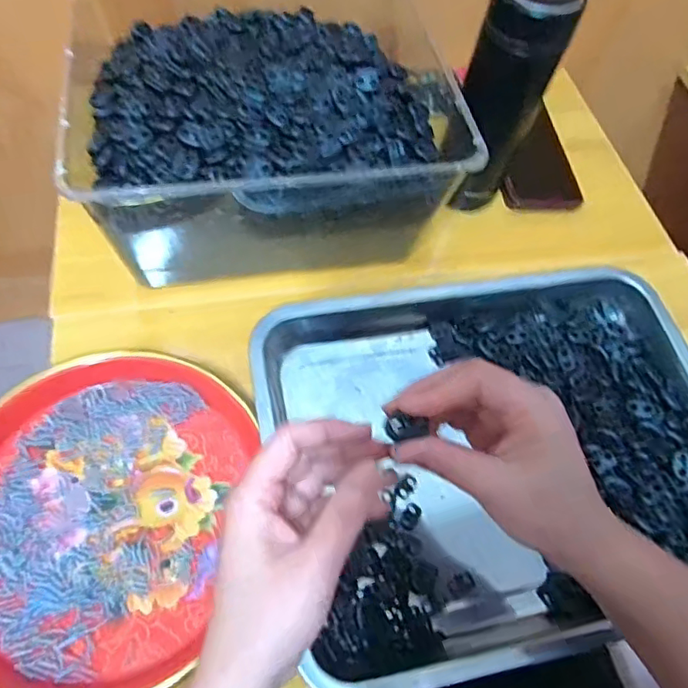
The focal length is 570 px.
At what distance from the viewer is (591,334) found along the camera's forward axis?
527 millimetres

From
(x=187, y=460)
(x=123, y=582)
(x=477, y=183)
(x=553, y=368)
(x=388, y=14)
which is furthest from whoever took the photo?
(x=388, y=14)

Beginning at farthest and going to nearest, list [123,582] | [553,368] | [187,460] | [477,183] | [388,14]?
[388,14] > [477,183] > [553,368] > [187,460] > [123,582]

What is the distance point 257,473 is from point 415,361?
254mm

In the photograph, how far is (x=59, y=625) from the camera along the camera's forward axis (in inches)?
14.73

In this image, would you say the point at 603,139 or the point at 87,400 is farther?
the point at 603,139

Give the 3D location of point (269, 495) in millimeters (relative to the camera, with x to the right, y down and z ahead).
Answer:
(-35, 70, 274)

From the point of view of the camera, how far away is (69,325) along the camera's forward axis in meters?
0.478

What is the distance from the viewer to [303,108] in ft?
1.418

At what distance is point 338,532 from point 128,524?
0.692 feet

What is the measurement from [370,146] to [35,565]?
380mm

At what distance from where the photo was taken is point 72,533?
0.401 meters

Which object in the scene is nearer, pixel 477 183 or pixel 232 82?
pixel 232 82

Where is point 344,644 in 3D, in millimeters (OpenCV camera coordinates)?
(0, 192, 385)

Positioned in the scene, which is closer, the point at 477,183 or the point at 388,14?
the point at 477,183

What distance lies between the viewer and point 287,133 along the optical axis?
417 millimetres

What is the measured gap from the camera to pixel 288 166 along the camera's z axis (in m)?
0.404

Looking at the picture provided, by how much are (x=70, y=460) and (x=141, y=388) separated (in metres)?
0.071

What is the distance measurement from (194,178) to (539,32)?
0.288 metres

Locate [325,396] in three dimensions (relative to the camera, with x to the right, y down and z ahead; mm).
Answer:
(-16, 42, 469)

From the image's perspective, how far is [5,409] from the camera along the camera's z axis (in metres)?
0.417

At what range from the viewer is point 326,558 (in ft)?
0.852

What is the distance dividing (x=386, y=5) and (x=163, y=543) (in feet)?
2.017
